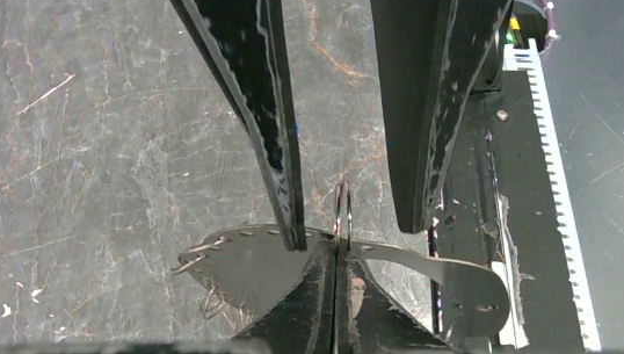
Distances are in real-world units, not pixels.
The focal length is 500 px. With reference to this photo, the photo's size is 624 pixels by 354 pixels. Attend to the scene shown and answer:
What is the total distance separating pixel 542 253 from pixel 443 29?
38.0 cm

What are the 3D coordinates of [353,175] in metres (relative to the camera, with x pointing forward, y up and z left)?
(0.470, 0.001, -0.039)

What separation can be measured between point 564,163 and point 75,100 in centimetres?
49.3

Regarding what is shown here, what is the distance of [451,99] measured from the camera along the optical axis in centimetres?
9.9

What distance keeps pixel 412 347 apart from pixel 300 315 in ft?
0.080

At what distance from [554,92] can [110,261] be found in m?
0.460

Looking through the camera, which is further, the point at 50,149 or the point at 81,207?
the point at 50,149

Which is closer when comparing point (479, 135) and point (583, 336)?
point (583, 336)

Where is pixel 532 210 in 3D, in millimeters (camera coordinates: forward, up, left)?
(439, -30, -199)

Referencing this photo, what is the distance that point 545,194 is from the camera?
44.6 centimetres

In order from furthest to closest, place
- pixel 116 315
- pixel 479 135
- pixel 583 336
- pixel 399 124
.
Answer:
pixel 479 135, pixel 116 315, pixel 583 336, pixel 399 124

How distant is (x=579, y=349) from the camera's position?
0.375 m

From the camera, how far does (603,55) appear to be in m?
0.531

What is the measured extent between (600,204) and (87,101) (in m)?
0.512

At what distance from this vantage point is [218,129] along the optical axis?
0.506 meters

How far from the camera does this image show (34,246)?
45.0cm

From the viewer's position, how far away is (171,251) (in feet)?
1.446

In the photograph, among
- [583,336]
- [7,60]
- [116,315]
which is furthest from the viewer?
[7,60]

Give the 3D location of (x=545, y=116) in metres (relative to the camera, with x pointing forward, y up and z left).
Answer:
(0.493, 0.061, -0.236)

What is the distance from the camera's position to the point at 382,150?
1.586 ft

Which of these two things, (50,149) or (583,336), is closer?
(583,336)

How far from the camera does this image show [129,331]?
1.335 ft

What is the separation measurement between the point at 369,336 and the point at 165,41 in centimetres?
55.0
